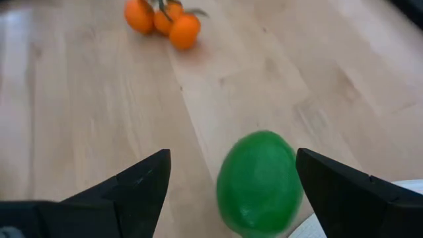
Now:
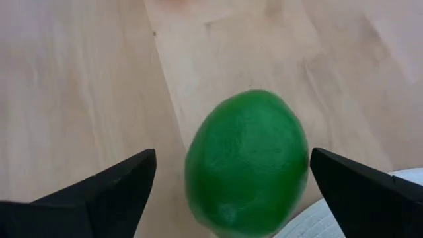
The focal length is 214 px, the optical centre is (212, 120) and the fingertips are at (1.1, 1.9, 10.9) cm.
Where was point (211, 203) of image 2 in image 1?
[237, 211]
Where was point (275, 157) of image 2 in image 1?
[279, 178]
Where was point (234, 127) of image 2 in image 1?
[251, 160]
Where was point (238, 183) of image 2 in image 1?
[256, 196]
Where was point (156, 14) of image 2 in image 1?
[181, 73]
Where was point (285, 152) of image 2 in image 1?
[286, 175]
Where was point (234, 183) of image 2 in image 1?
[253, 196]
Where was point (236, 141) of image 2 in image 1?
[253, 168]
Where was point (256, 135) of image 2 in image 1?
[265, 164]
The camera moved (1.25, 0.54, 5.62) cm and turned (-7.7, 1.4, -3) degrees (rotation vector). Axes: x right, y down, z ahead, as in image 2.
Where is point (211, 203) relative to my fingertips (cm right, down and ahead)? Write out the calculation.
In image 1: (237, 211)
Lens distortion: small, but there's too little parallax to triangulate reliably
Depth by eye ≈ 10.4 cm
Right of the camera = (x - centre x) × depth / focal length = (211 - 212) × 10.4 / 214 = 0.0 cm
Down from the camera = (y - centre y) × depth / focal length = (203 - 120) × 10.4 / 214 = 4.0 cm
From the fingertips = (right, down, depth) - fingertips = (0.0, 4.0, 10.4) - (1.1, 1.9, 10.9) = (-1.1, 2.1, -0.5) cm
Is that point where the fingertips would close? no
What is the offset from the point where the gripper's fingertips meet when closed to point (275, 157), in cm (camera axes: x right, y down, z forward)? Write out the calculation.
In image 1: (279, 178)
Lens distortion: small
Corrected for the turn = (279, 178) rotated by (7.7, -1.4, 3) degrees = (269, 151)
Shift in x = 269 - 275 = -6 px, too small to triangulate
Depth by eye ≈ 10.5 cm
Right of the camera = (x - centre x) × depth / focal length = (275 - 212) × 10.5 / 214 = 3.1 cm
Down from the camera = (y - centre y) × depth / focal length = (157 - 120) × 10.5 / 214 = 1.8 cm
From the fingertips = (right, down, depth) - fingertips = (3.1, 1.8, 10.5) - (1.1, 1.9, 10.9) = (2.0, -0.1, -0.4) cm
Is that point where the fingertips would close? maybe
